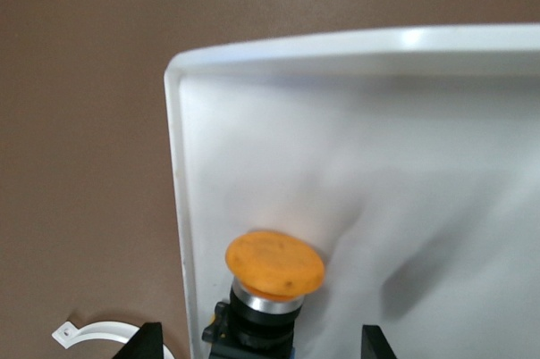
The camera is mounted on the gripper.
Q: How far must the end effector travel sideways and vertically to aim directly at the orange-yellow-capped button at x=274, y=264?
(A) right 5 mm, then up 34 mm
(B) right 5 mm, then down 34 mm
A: A
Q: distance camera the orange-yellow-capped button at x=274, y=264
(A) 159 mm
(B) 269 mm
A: A
